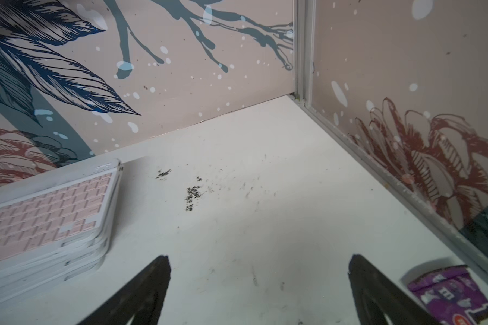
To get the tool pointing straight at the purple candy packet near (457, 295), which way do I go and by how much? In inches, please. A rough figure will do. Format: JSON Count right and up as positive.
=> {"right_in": 7, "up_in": -4}
